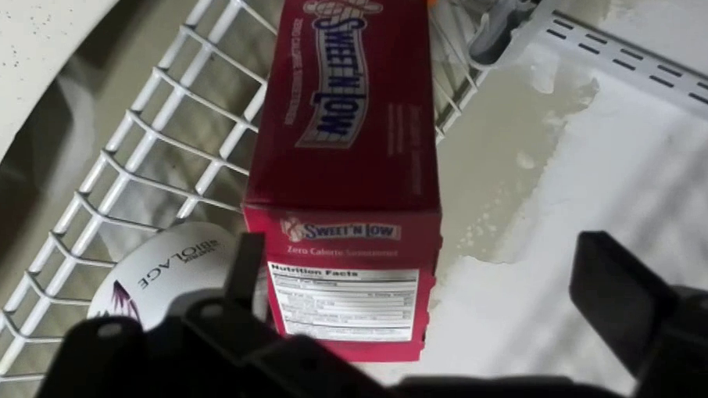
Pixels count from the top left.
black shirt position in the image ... No black shirt in view
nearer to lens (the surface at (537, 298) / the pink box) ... pink box
